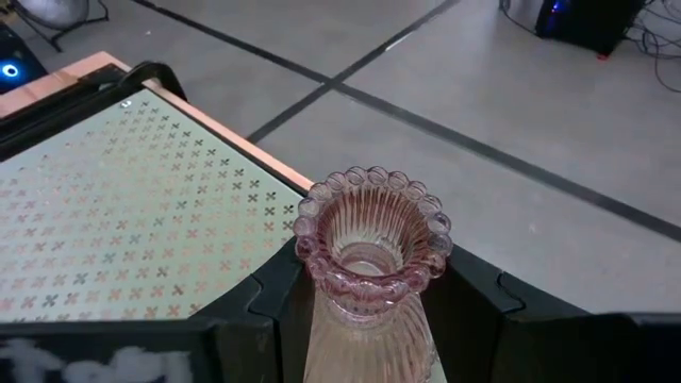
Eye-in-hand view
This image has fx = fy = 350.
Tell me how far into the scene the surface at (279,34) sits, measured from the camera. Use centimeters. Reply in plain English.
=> The surface at (279,34) appears at a camera distance of 248.7 centimeters.
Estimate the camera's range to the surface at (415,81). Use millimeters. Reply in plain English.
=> In this image, the depth of the surface at (415,81) is roughly 2032 millimeters.
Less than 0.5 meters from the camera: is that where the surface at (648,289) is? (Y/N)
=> N
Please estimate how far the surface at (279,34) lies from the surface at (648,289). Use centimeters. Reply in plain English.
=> The direct distance between the surface at (279,34) and the surface at (648,289) works out to 246.8 centimeters.
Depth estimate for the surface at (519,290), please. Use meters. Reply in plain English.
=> The surface at (519,290) is at a depth of 0.067 meters.
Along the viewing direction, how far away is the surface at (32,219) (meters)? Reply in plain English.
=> The camera is separated from the surface at (32,219) by 0.293 meters.
